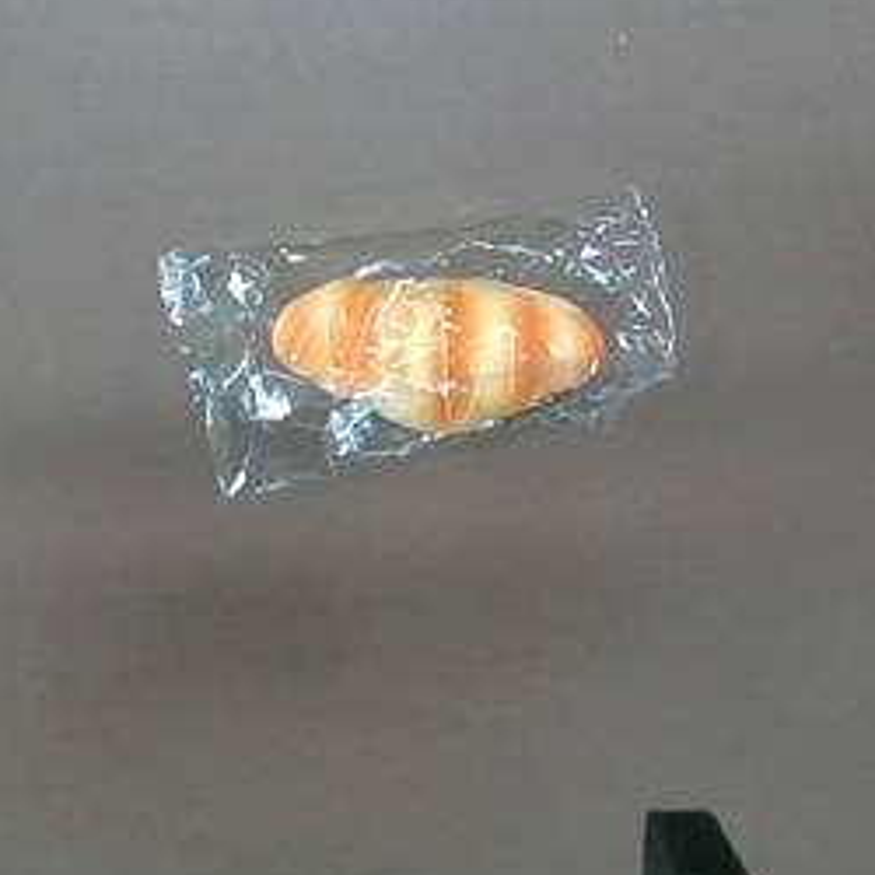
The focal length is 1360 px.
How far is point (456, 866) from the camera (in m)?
0.57
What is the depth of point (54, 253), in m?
0.53
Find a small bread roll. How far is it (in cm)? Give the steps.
Location: (439, 348)
Edges: (278, 357), (603, 357)
Size in the image = 603 - 278 = 325 px
True size ≈ 12.4 cm
Distance = focal length × true size / size in the image = 1360 × 12.4 / 325 = 51.9 cm
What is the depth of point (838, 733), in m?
0.57
